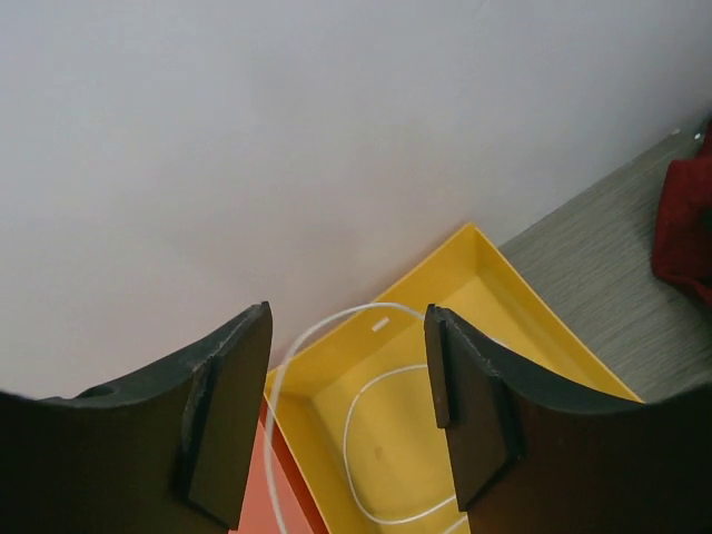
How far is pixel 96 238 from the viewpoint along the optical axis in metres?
0.186

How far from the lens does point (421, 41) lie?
181mm

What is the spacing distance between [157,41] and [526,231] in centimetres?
28.1

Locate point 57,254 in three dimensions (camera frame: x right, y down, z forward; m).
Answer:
(-0.128, -0.005, 0.183)

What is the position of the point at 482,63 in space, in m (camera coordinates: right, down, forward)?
(0.058, -0.095, 0.203)

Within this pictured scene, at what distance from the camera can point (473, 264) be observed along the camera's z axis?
314 mm

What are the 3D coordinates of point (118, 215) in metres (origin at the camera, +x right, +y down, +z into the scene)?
(-0.101, -0.022, 0.182)

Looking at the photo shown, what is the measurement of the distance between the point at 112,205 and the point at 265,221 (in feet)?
0.225

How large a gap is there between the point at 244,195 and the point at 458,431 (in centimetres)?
14.1

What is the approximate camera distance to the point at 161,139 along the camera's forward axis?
16.6cm

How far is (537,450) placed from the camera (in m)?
0.064

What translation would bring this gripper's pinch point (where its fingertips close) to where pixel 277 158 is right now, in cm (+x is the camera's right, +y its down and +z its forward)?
(-3.3, -6.6, 4.5)

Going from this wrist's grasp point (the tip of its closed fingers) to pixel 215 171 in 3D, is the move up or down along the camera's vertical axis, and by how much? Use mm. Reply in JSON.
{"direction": "up", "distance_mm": 59}

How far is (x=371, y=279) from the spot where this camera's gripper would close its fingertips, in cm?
15.2

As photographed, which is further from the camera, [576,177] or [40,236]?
[576,177]

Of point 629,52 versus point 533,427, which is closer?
point 533,427

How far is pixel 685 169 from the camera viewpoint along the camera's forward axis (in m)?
0.265

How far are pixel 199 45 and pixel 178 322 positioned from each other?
0.510ft

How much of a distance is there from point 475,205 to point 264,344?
0.196 metres

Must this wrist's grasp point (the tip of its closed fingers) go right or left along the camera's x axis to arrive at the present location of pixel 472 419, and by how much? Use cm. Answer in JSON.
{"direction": "right", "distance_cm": 2.9}

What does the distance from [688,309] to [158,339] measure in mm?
326

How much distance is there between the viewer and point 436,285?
310 mm

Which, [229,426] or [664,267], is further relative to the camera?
[664,267]

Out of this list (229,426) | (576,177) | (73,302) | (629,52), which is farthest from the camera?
(576,177)

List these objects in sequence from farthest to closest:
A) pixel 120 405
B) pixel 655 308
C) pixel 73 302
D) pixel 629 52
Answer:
pixel 655 308, pixel 629 52, pixel 73 302, pixel 120 405

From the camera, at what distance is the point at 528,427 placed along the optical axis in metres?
0.067

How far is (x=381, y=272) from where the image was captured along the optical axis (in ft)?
0.978
